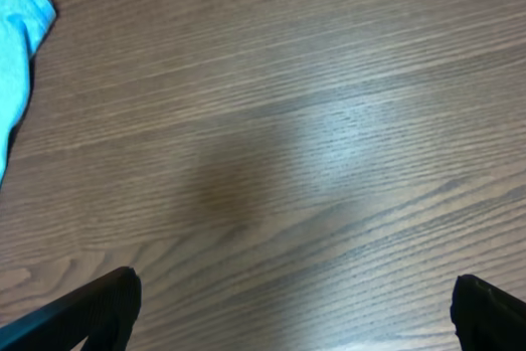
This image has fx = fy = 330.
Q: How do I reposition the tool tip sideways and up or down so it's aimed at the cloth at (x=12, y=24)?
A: 218 mm left, then 64 mm up
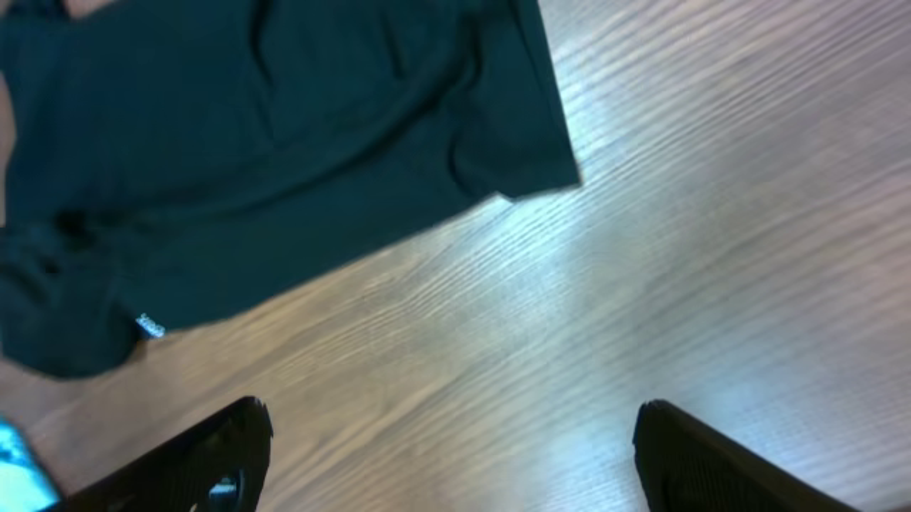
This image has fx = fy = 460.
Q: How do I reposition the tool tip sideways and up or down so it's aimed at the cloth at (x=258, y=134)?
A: 167 mm left, then 1 mm up
